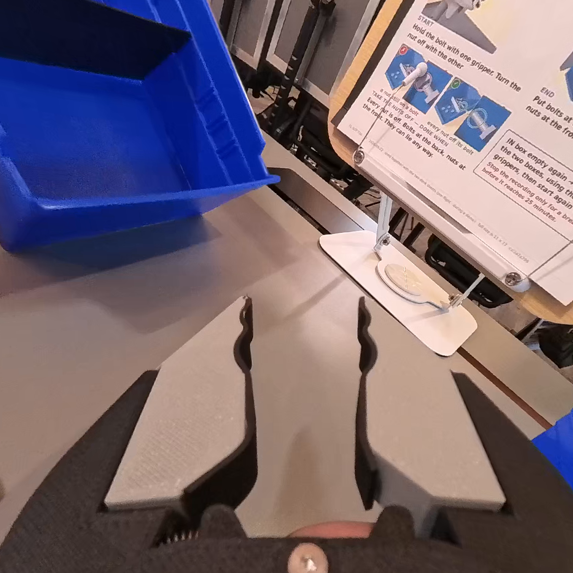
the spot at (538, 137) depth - 0.29 m
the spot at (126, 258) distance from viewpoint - 0.29 m
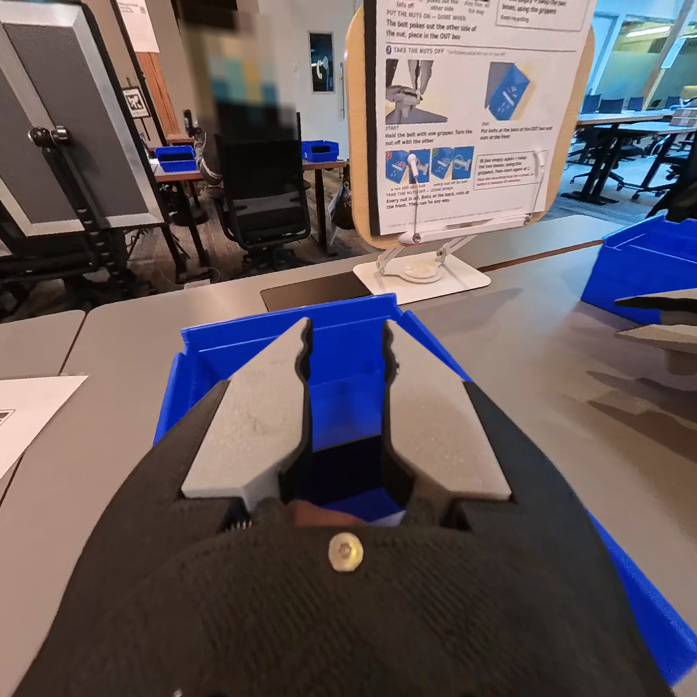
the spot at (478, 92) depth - 0.34 m
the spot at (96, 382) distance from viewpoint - 0.36 m
